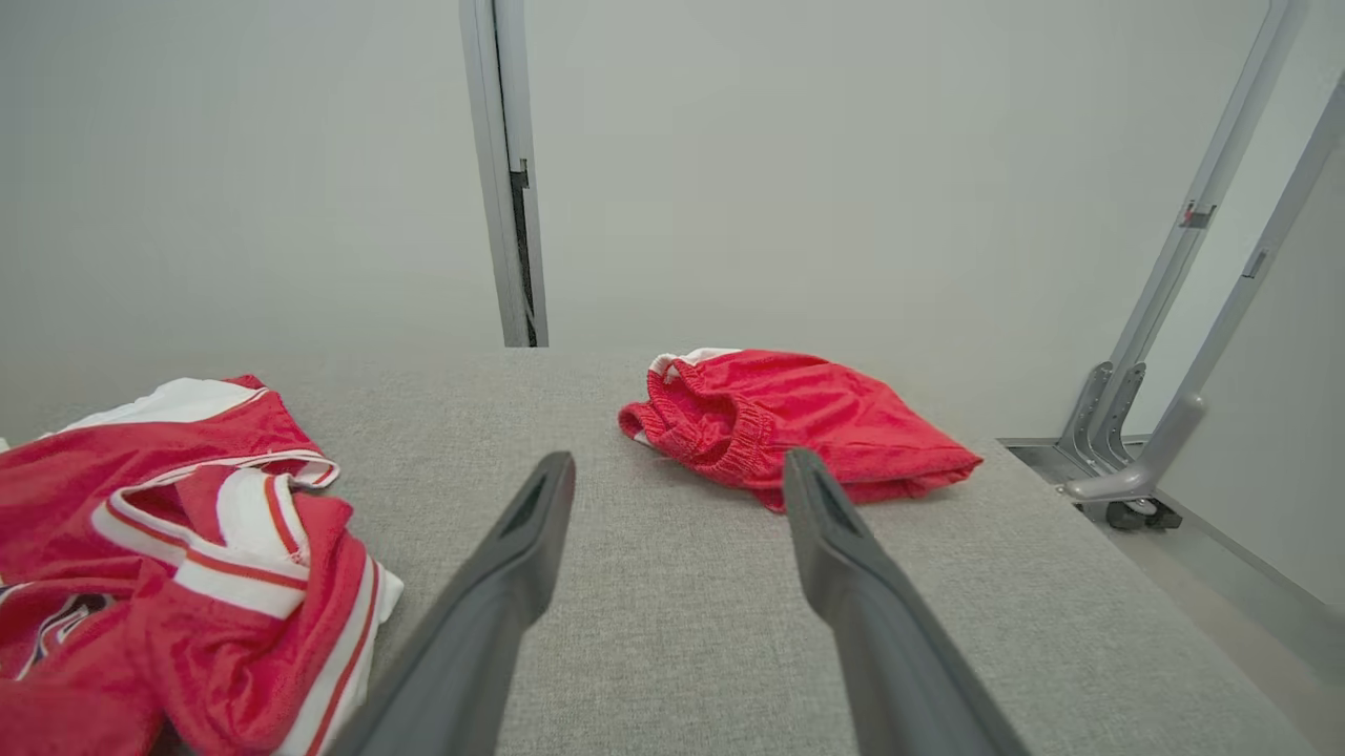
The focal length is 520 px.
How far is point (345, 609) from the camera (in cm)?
17.8
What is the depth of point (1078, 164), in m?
0.637
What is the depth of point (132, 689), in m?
0.148
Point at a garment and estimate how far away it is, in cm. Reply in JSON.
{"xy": [744, 402], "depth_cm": 28.2}
